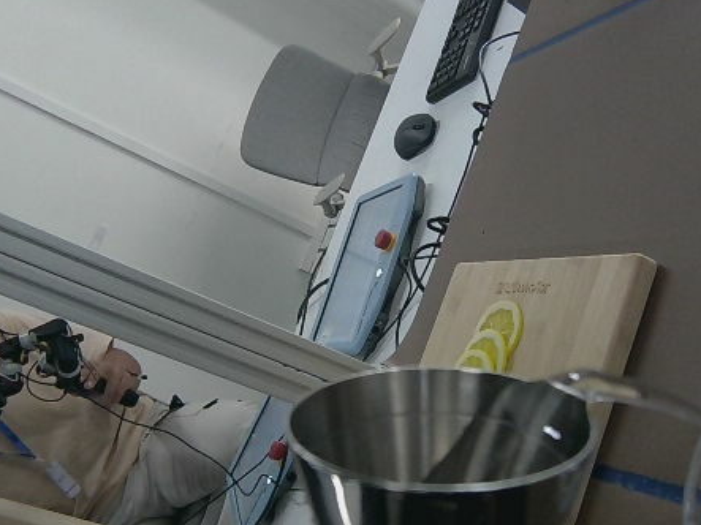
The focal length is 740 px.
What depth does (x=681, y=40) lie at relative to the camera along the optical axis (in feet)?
1.825

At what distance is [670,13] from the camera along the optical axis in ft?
1.914

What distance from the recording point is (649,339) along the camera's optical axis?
1.503 ft

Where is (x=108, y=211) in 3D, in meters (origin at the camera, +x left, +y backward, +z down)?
(0.816, -2.523, -0.173)

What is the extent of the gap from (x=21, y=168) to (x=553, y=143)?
216.9 centimetres

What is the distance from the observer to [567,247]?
1.888ft

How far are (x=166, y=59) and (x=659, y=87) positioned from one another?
2.315m

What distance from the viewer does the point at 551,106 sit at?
0.691 m

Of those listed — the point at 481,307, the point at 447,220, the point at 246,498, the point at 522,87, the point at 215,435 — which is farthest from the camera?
the point at 215,435

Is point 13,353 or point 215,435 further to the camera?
point 215,435

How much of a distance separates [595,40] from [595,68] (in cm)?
3.8

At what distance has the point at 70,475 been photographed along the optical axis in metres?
1.662

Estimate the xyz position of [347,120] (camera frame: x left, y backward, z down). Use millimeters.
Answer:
(9, -2316, -442)

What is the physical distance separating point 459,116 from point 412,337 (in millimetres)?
530

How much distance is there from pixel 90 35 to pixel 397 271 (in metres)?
1.893

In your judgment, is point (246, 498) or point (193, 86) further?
point (193, 86)

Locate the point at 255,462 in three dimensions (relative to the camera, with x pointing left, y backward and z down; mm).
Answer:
(159, -1230, 336)

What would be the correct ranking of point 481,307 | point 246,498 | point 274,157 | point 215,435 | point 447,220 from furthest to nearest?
point 274,157, point 215,435, point 246,498, point 447,220, point 481,307

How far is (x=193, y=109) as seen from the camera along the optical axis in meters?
2.648

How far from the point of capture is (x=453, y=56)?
123.3cm

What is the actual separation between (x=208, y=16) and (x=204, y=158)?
51.3cm

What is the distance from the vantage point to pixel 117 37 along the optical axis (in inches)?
100.76

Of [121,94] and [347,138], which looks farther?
[121,94]
